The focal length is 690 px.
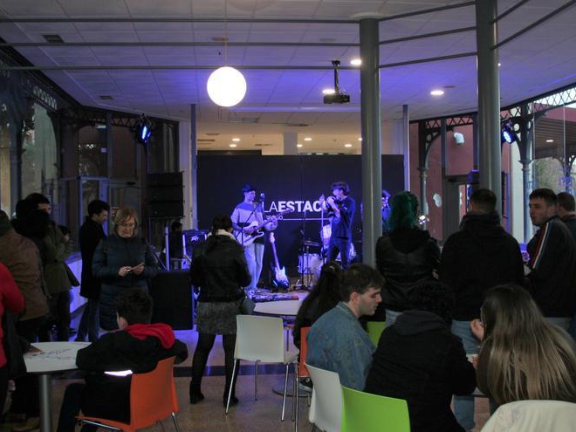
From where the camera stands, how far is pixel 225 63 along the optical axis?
31.4ft

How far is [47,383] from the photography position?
405 cm

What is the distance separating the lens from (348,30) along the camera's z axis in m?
8.32

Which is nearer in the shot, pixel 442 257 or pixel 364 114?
pixel 442 257

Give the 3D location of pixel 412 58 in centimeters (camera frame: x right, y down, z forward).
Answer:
(183, -231, 1017)

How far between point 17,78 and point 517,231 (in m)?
10.7

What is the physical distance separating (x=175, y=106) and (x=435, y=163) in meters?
6.62

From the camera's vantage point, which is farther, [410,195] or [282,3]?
[282,3]

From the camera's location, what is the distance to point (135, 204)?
15772mm

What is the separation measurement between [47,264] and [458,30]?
457cm

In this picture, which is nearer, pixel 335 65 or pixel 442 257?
pixel 442 257

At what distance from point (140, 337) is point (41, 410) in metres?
0.96

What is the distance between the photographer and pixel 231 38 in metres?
8.67

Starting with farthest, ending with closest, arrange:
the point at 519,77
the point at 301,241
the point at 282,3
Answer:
the point at 301,241, the point at 519,77, the point at 282,3

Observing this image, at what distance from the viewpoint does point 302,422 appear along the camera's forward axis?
5.04m

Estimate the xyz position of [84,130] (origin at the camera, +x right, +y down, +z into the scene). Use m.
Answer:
(-4.19, -1.76, 14.20)

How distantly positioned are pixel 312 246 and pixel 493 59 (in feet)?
26.3

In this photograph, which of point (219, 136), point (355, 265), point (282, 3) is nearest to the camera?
point (355, 265)

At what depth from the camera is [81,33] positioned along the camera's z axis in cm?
833

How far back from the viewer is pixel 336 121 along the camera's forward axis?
668 inches

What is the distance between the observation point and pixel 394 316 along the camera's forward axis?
470cm

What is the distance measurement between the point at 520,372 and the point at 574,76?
10.6 metres

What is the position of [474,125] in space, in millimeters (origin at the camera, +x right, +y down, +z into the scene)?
(4374, -2131, 16241)
